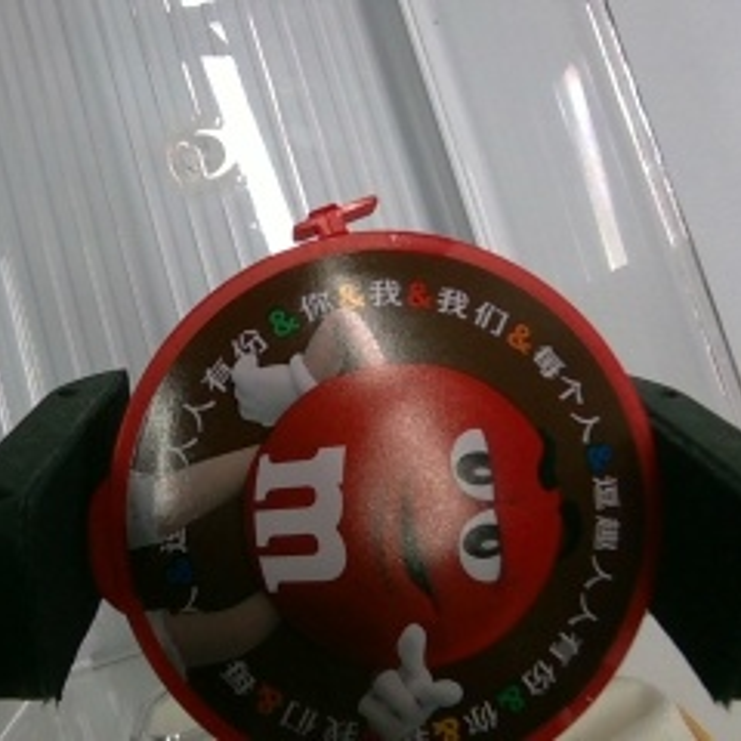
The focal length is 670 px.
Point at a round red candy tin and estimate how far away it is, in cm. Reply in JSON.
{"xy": [378, 501], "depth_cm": 6.5}
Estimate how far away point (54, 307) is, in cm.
18.3
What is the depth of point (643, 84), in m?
0.212
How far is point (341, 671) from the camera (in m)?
0.068
